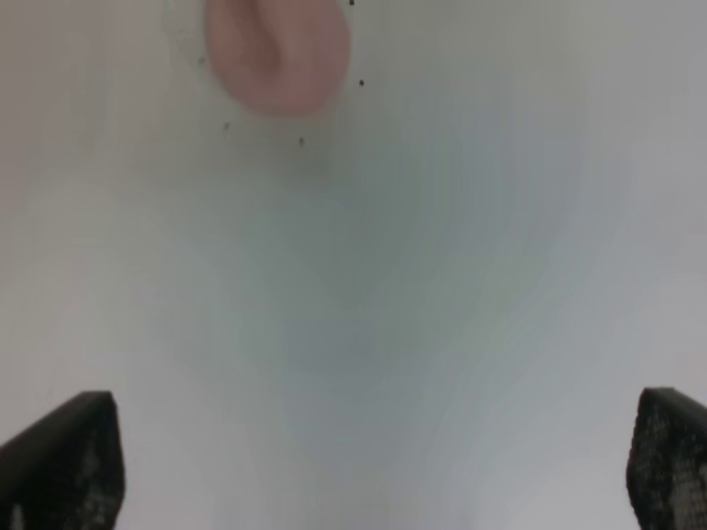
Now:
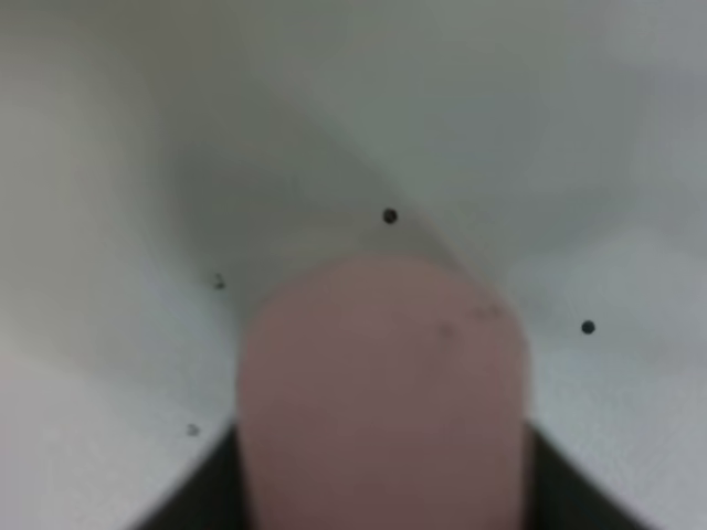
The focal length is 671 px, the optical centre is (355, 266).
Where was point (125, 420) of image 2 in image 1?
[148, 71]
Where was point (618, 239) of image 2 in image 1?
out of view
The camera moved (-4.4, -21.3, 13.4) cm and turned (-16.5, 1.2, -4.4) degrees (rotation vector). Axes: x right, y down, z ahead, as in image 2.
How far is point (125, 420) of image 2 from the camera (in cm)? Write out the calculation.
Same point in image 1: (148, 71)
Lens distortion: small
Corrected for the turn = (148, 71) rotated by (16.5, -1.2, 4.4) degrees = (127, -187)
Parallax in y = -187 - 420 = -607 px
Pixels from centre = -187 - 266 = -453 px
Depth = (focal length · move down - pixels from centre · move ahead) / parallax = (671 · (-21.3) - (-453) · 13.4) / (-607) = (-14292.3 - (-6070.2)) / (-607) = -8222.1 / (-607) = 13.5 cm
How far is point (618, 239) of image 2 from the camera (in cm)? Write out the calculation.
Same point in image 1: out of view, so can't triangulate
Estimated depth ≈ 12.7 cm
